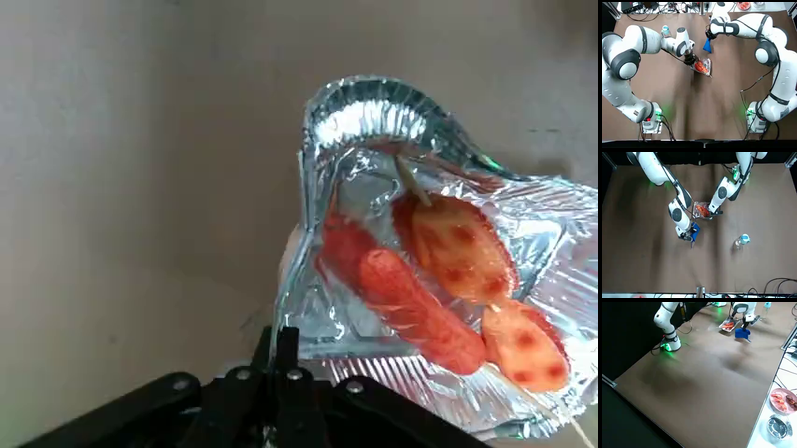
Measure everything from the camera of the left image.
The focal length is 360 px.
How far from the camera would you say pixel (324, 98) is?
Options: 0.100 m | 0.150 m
0.150 m
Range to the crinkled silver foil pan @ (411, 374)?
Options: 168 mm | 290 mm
168 mm
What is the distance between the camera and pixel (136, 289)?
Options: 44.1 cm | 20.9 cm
20.9 cm
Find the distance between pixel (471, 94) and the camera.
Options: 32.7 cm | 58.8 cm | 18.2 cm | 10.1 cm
18.2 cm
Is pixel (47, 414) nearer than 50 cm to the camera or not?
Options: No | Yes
Yes
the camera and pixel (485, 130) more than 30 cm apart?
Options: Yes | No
No
